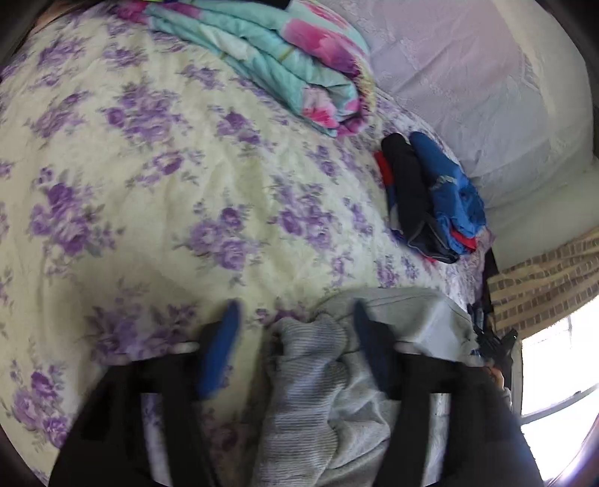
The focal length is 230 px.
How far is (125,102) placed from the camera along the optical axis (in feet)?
0.363

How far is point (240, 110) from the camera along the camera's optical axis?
18.5 cm

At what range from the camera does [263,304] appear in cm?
14.2

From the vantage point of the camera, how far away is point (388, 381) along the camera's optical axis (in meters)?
0.065

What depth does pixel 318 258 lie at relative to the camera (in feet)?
0.599

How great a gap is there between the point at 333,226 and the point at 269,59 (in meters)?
0.210

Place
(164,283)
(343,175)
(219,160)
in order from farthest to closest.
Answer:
(343,175)
(219,160)
(164,283)

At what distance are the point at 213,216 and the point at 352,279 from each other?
137mm

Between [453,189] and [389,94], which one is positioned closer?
[453,189]

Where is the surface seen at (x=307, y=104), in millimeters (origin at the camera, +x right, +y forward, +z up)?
(13, 235, 168)

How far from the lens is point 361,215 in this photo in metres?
0.265

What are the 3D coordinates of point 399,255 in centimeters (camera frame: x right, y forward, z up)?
(15.9, 33.2, -1.4)

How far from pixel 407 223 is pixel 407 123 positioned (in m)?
0.407

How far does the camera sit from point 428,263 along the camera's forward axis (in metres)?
0.431

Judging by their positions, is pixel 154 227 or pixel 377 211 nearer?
pixel 154 227

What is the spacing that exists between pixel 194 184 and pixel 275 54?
198 millimetres

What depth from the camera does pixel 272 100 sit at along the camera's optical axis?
0.225 meters
